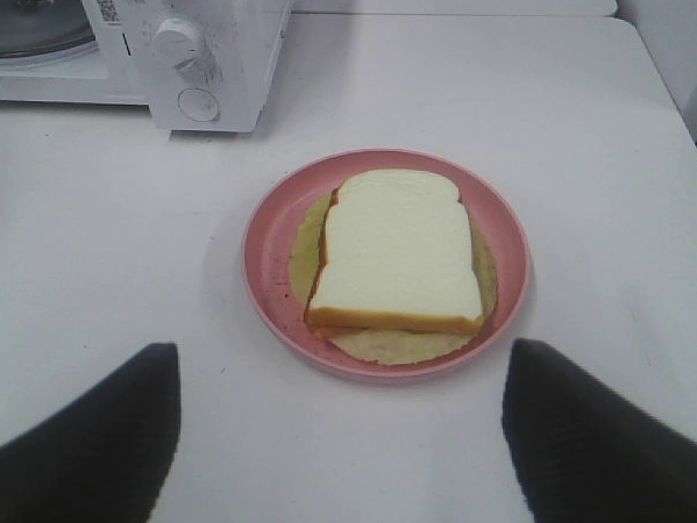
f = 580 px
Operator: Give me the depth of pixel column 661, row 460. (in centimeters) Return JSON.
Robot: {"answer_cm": 7.7}
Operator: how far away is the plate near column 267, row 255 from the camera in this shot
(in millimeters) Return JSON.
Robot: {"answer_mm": 448}
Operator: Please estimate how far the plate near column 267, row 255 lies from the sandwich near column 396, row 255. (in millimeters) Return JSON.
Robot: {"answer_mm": 109}
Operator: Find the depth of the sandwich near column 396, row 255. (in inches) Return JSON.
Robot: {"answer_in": 15.6}
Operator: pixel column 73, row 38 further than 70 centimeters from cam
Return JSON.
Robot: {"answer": false}
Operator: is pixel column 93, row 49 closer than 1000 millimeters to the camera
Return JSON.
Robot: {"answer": true}
